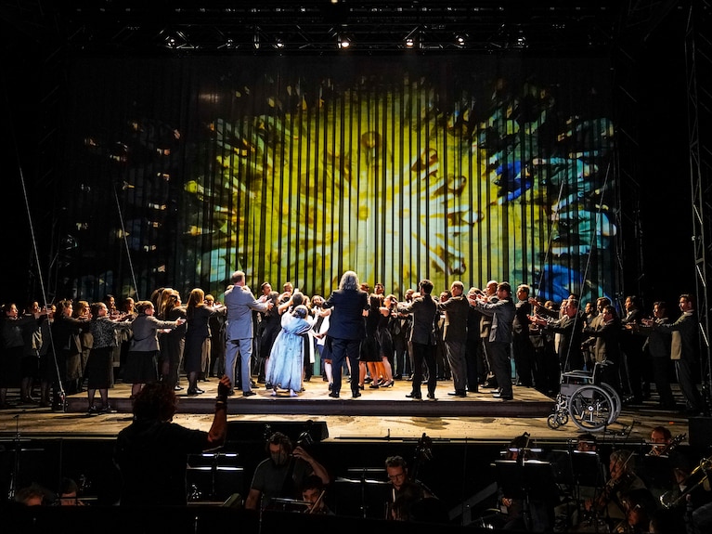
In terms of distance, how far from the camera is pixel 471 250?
502 inches

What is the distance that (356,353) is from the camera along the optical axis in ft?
26.8

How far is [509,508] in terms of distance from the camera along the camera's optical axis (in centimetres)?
424

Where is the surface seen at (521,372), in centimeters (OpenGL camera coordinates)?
(258, -165, -1010)

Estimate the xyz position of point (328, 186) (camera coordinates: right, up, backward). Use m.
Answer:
(-0.57, 1.64, -13.17)

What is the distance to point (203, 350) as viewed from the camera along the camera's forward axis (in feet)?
29.8

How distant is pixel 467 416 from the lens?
25.6 feet

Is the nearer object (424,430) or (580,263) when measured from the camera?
(424,430)

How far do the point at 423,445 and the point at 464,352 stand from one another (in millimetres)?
3968

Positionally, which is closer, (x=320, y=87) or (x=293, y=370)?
(x=293, y=370)

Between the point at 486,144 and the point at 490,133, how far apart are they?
235mm

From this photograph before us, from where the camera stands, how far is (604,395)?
6.68m

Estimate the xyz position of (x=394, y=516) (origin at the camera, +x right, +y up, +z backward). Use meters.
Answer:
(0.22, -1.42, -3.69)

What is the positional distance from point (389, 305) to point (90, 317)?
459cm

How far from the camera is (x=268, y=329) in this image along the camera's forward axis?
381 inches

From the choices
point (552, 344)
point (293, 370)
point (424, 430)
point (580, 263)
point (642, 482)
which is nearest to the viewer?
point (642, 482)

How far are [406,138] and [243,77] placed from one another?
3603 millimetres

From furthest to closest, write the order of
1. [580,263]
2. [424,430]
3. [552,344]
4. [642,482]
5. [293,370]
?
1. [580,263]
2. [552,344]
3. [293,370]
4. [424,430]
5. [642,482]

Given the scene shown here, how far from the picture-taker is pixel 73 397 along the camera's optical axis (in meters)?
8.32

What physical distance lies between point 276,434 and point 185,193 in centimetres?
981

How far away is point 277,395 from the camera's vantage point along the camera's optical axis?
27.2 feet

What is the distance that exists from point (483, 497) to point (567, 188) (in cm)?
915

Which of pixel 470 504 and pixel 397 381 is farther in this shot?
pixel 397 381
